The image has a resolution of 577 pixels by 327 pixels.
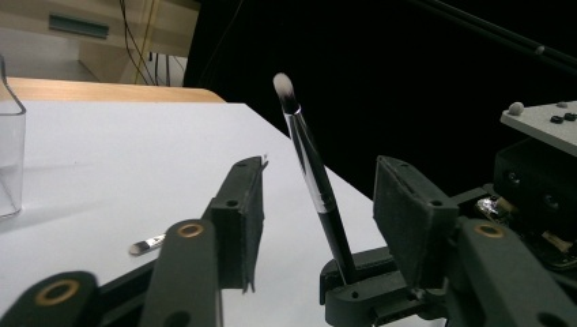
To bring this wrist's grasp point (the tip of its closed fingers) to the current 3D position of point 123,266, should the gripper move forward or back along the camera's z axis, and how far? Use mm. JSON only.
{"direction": "forward", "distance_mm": 106}

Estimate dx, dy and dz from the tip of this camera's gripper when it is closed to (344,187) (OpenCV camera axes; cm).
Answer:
(8.4, 3.2, 38.1)

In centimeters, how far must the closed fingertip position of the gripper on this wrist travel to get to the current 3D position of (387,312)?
6.9

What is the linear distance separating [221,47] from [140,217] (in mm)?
1281

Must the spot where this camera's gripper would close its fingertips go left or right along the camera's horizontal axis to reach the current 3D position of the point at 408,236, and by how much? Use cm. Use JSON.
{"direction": "right", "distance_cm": 2.2}

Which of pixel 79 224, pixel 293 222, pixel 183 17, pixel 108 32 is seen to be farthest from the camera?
pixel 183 17

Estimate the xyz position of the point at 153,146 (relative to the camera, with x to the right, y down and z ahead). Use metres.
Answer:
(-0.165, -0.021, 0.358)

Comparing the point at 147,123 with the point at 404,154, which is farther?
the point at 404,154

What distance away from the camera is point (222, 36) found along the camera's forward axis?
4.487ft

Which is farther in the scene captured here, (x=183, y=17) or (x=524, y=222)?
(x=183, y=17)

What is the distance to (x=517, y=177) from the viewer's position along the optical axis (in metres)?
0.136

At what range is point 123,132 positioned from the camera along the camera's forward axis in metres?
0.354

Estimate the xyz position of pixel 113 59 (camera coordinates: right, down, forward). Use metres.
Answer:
(-0.948, -0.564, 1.586)

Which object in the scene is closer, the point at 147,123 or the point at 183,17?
the point at 147,123

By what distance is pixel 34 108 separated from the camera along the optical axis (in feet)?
1.052

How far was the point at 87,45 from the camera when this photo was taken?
5.589ft

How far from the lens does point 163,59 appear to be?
172.4 centimetres

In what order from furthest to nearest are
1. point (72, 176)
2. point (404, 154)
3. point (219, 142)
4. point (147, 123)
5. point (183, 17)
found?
point (183, 17), point (404, 154), point (219, 142), point (147, 123), point (72, 176)

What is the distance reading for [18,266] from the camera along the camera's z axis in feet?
0.623

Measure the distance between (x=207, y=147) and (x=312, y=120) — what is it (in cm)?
98.3

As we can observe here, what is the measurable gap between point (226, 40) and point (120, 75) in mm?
659

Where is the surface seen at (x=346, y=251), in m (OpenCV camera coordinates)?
(0.023, 0.035, 0.118)

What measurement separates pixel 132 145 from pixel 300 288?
24.6 centimetres

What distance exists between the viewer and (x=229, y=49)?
4.660ft

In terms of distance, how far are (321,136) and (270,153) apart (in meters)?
0.875

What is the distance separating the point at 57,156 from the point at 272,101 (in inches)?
49.54

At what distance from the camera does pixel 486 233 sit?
6.3cm
